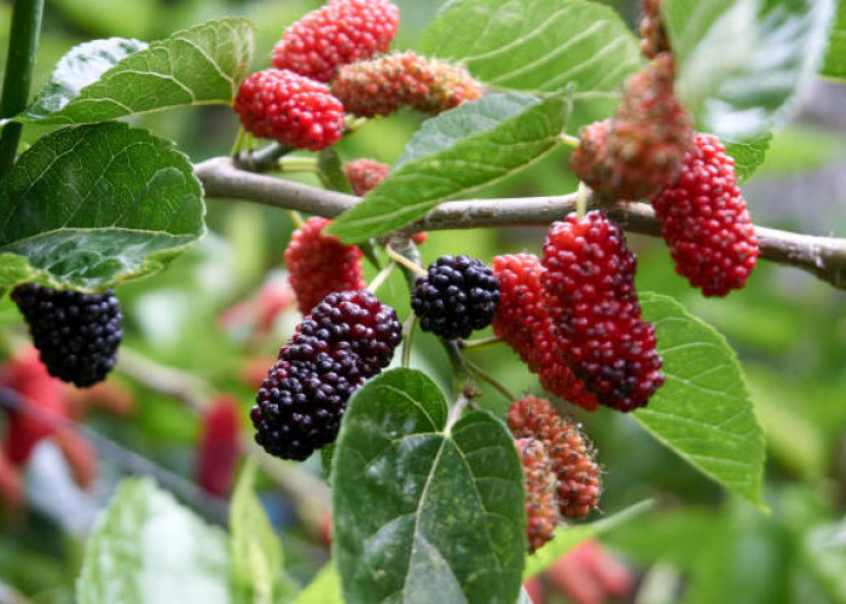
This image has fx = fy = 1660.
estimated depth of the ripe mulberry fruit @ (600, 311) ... 21.1 cm
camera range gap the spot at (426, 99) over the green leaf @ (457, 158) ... 4.5 cm
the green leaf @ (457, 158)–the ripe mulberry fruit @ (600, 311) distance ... 2.7 cm
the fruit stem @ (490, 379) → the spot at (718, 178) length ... 4.8 cm
